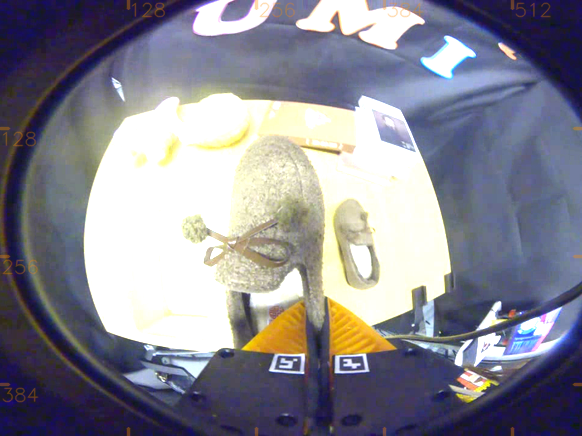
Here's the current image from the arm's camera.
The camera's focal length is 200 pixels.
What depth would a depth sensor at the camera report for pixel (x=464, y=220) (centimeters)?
Approximately 79.4 centimeters.

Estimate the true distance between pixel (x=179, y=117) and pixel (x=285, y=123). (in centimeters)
Approximately 36.4 centimeters.

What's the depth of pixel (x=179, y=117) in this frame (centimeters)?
Approximately 49.0 centimeters.

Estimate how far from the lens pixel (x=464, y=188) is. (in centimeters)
Approximately 75.1 centimeters.

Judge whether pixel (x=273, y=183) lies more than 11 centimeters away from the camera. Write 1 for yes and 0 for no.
1

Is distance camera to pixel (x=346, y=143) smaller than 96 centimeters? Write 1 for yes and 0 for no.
1

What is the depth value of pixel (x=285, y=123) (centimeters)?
Approximately 47.3 centimeters.

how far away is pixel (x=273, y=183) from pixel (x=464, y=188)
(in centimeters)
Approximately 112.5 centimeters.

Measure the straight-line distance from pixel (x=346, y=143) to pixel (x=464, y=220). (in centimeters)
Approximately 90.5 centimeters.

